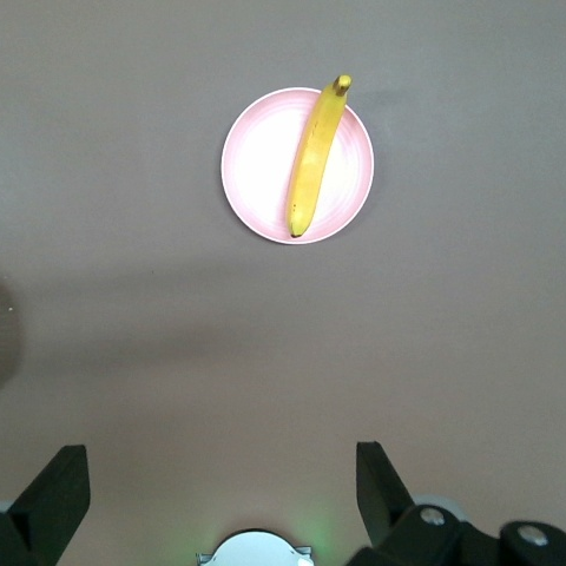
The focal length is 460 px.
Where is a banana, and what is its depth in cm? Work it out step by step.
Position in the image: (322, 124)
Edges: (290, 233), (335, 80)
Span in the image = √((335 - 290)² + (233 - 80)²) = 159 px
Real span ≈ 18.2 cm
Distance from the camera = focal length × real span / span in the image = 460 × 18.2 / 159 = 52.7 cm
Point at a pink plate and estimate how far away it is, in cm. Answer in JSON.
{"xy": [264, 136], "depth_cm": 59.0}
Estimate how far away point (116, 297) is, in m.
0.646
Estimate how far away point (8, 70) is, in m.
0.583
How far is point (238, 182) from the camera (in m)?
0.600
